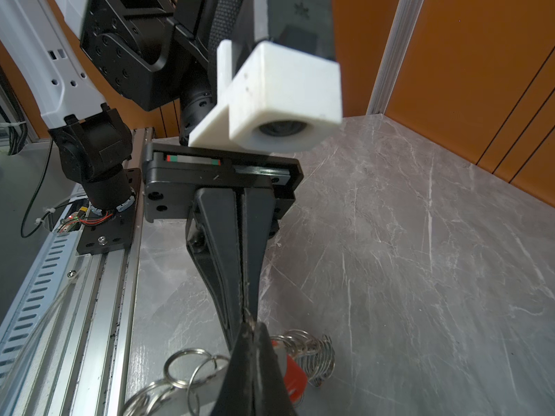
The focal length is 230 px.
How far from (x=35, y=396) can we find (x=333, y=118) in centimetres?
32.5

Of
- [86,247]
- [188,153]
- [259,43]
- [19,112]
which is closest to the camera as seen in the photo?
[259,43]

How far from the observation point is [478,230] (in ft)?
1.358

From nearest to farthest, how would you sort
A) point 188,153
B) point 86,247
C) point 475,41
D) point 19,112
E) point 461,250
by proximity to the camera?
point 188,153
point 86,247
point 461,250
point 19,112
point 475,41

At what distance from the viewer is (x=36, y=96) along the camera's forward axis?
9.44 inches

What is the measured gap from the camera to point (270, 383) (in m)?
0.065

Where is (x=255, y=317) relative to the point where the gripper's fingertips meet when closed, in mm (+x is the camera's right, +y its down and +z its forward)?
(0, 4, 25)

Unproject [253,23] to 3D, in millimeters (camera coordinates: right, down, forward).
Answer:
(-7, -51, 67)

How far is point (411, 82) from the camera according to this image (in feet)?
2.344

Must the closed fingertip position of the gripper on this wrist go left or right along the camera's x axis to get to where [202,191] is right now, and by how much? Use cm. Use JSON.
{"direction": "left", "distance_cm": 2.9}

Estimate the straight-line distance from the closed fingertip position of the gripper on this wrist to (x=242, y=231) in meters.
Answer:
0.051

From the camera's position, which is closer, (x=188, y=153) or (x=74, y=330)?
(x=188, y=153)

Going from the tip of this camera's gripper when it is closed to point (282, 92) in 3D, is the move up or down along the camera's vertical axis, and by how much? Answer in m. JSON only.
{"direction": "up", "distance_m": 0.081}

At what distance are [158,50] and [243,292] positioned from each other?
17.8cm

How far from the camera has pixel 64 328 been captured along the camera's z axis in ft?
0.775

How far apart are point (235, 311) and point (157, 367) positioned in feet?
0.573

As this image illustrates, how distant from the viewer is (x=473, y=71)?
0.578 m

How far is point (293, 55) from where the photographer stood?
7.0 centimetres

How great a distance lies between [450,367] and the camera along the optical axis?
25.8cm

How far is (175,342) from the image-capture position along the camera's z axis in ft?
0.788

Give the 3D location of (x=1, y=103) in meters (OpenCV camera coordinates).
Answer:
(-0.602, -0.213, 0.439)

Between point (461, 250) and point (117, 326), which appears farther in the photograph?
point (461, 250)

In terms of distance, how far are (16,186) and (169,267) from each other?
37.2 cm

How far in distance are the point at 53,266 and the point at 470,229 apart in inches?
24.50

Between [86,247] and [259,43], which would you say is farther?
[86,247]

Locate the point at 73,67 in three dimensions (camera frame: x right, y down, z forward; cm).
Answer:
(-24.1, -15.5, 24.5)
